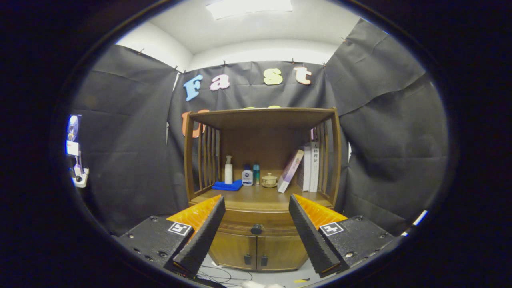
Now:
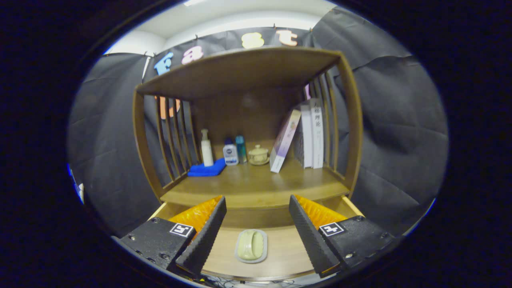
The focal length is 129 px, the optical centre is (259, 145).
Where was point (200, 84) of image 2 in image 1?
[234, 122]
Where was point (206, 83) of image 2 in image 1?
[238, 122]
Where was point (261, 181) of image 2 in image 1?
[269, 198]
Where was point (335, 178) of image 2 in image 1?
[324, 198]
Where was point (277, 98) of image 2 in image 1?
[288, 137]
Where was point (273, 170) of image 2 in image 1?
[280, 190]
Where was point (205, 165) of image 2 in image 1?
[226, 182]
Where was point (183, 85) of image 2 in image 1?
[221, 121]
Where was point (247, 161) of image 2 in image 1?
[259, 184]
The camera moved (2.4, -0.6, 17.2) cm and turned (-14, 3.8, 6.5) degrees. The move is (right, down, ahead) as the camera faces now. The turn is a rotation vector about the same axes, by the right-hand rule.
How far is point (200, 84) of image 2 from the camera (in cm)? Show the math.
Same point in image 1: (234, 122)
Lens distortion: too large to triangulate
Depth by eye ~ 34.7 cm
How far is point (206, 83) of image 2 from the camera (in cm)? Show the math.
Same point in image 1: (238, 122)
Lens distortion: too large to triangulate
Depth by eye ~ 34.5 cm
